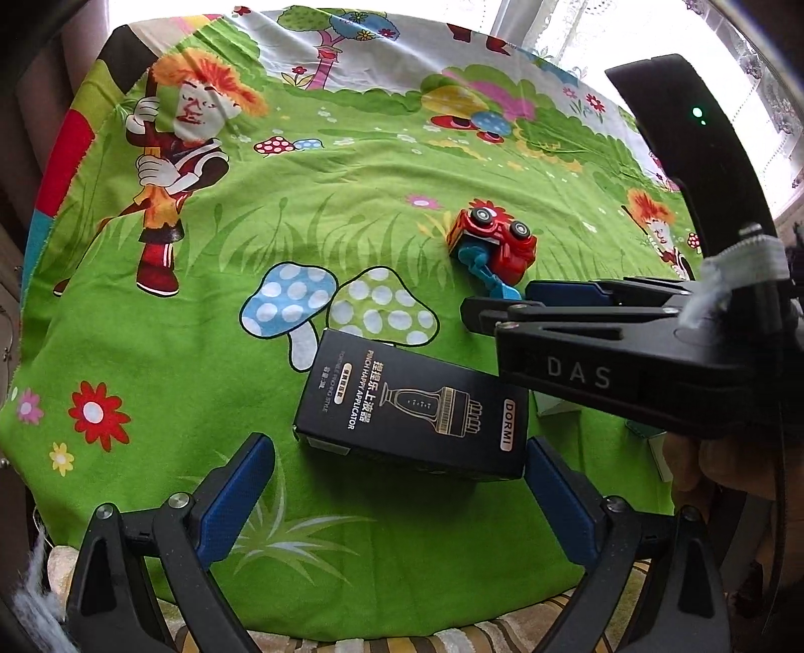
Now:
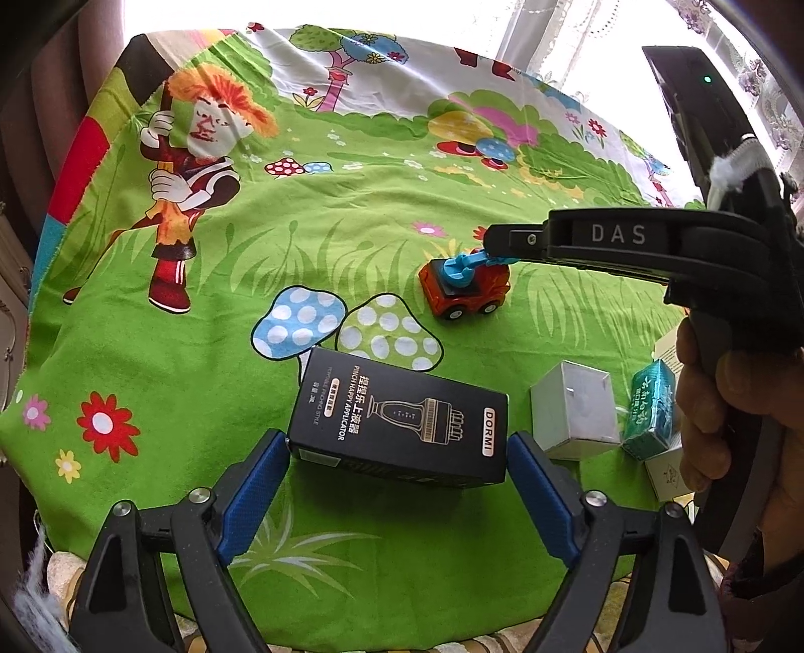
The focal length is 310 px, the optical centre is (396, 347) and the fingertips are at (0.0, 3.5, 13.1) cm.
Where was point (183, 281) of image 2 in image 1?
[171, 264]
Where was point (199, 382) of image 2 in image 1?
[188, 364]
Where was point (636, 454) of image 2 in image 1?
[640, 432]
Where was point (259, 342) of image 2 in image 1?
[248, 321]
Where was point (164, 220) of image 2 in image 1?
[151, 205]
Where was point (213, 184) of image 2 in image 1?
[201, 166]
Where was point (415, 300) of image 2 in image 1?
[409, 272]
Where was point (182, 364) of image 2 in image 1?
[171, 347]
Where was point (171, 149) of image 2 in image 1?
[158, 134]
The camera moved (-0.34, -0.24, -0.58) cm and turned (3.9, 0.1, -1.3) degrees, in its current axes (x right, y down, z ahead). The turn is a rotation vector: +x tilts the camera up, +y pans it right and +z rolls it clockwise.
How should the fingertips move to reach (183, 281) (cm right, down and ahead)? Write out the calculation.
Same point in image 1: (171, 264)
Lens distortion: too large to triangulate
Estimated depth: about 14.6 cm
Right of the camera: about -12.4 cm
Down from the camera: about -3.8 cm
From the fingertips = (right, down, depth) - fingertips = (-12.4, -3.8, 14.6) - (0.0, 3.5, 13.1) = (-12.4, -7.3, 1.5) cm
Would the fingertips close on that exact spot? no
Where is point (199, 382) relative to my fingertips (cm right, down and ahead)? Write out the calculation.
Same point in image 1: (188, 364)
Lens distortion: too large to triangulate
Estimated depth: about 12.4 cm
Right of the camera: about -9.3 cm
Down from the camera: about 1.6 cm
From the fingertips = (right, down, depth) - fingertips = (-9.3, 1.6, 12.4) - (0.0, 3.5, 13.1) = (-9.3, -1.9, -0.7) cm
Would the fingertips close on that exact spot? no
